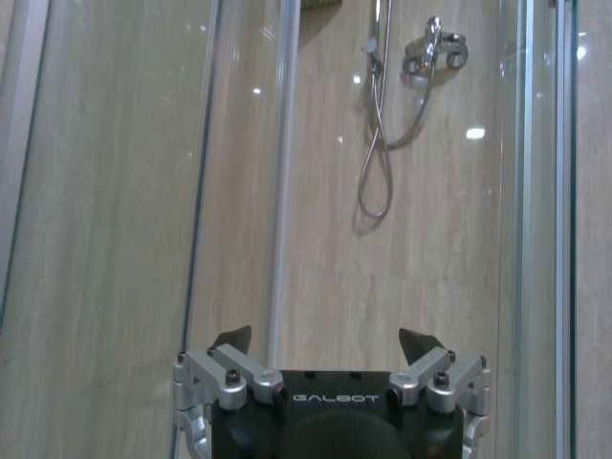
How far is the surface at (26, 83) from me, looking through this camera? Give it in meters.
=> I'd estimate 0.548 metres.
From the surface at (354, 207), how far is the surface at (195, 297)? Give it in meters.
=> That's roughly 0.829 metres.
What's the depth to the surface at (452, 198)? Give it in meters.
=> About 1.050 metres from the camera.
